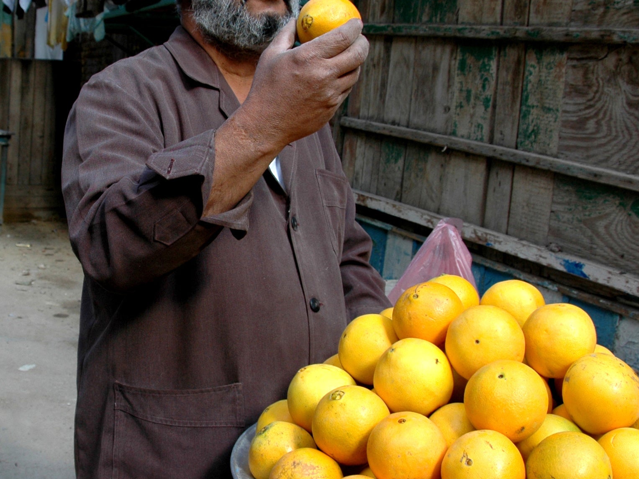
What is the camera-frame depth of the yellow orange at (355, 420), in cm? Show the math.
Edge pixels: (365, 387), (332, 458)
True size across the view ≈ 12.5 cm
Size in pixels = √((365 − 332)² + (458 − 387)²) = 78 px
Focal length ≈ 770 px
Depth = focal length × true size ÷ size in pixels = 770 × 12.5 ÷ 78 = 123.4 cm
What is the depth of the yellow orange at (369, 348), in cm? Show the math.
Edge pixels: (383, 314), (350, 374)
True size across the view ≈ 12.8 cm
Size in pixels = √((383 − 350)² + (374 − 314)²) = 68 px
Depth = focal length × true size ÷ size in pixels = 770 × 12.8 ÷ 68 = 144.9 cm
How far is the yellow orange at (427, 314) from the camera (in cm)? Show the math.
Edge pixels: (393, 309), (463, 309)
True size across the view ≈ 12.9 cm
Size in pixels = 463 − 393 = 70 px
Depth = focal length × true size ÷ size in pixels = 770 × 12.9 ÷ 70 = 141.9 cm
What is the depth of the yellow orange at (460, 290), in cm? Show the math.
Edge pixels: (440, 275), (479, 304)
True size across the view ≈ 10.1 cm
Size in pixels = √((479 − 440)² + (304 − 275)²) = 49 px
Depth = focal length × true size ÷ size in pixels = 770 × 10.1 ÷ 49 = 158.7 cm
